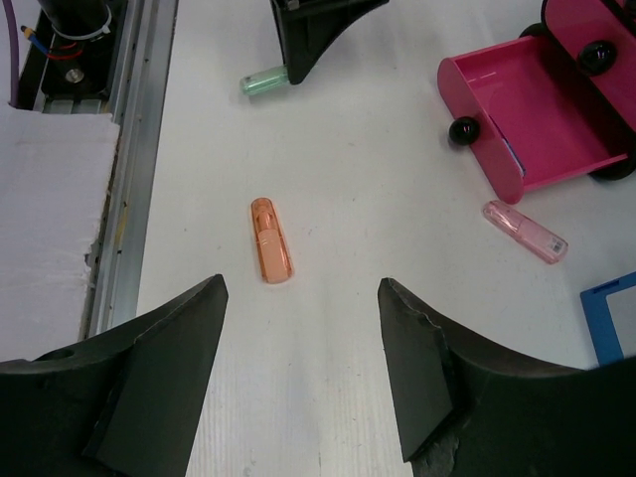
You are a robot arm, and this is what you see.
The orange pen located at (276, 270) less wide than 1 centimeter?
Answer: Nope.
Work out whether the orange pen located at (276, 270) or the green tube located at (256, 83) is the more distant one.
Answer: That would be the green tube.
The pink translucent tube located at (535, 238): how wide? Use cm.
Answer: About 2.4 centimeters, judging by the image.
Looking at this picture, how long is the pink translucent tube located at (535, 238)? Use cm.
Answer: It's 8.5 centimeters long.
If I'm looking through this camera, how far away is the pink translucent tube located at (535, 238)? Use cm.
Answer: The pink translucent tube located at (535, 238) sits about 37.3 centimeters away.
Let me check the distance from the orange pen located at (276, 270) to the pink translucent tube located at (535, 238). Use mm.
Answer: Approximately 249 millimeters.
